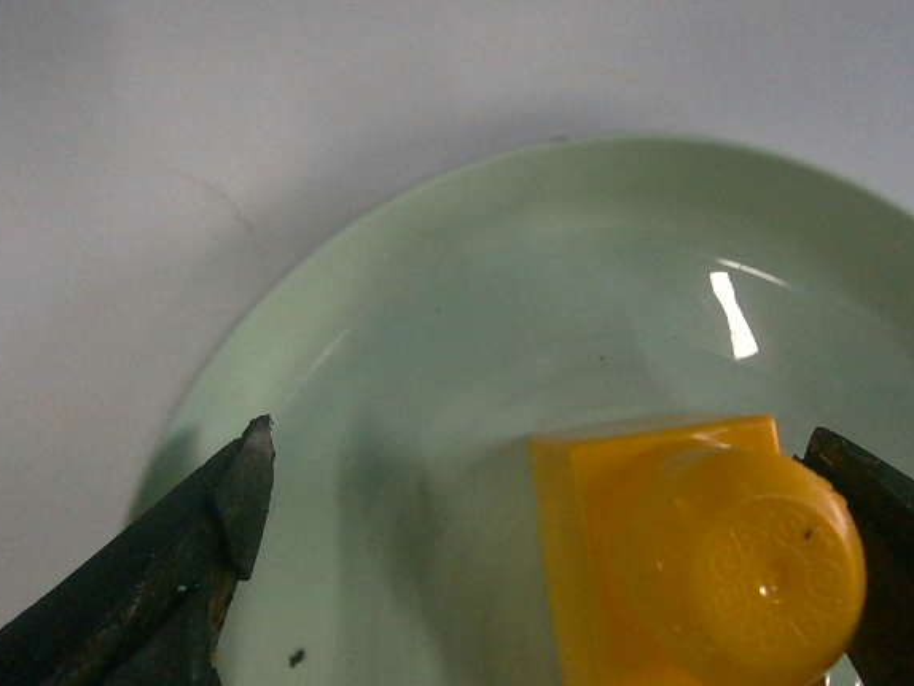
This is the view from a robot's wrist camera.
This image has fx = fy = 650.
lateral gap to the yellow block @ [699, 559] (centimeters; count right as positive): 1.3
